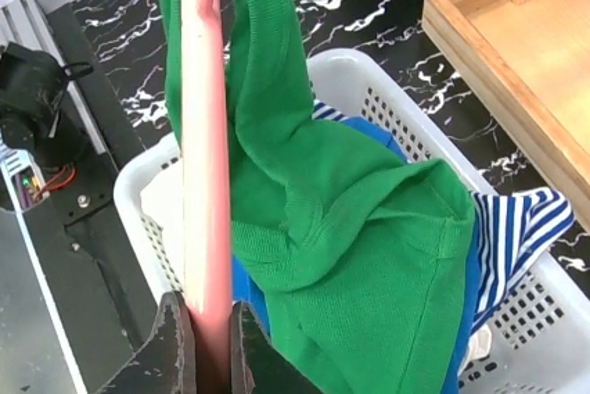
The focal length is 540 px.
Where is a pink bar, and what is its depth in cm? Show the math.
Position in the image: (205, 120)
Endpoints: (185, 230), (229, 229)
Size in pixels = sqrt((229 - 185)^2 + (230 - 229)^2) = 44 px
Actual size ≈ 1.1 cm
Distance = focal length * actual size / size in pixels = 540 * 1.1 / 44 = 13.5 cm
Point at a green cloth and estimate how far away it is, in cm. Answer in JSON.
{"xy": [352, 237], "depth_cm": 33.9}
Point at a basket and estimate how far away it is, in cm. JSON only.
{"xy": [553, 358], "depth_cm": 38.8}
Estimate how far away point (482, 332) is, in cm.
44.6
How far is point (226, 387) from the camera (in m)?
0.12
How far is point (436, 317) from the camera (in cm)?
34.8
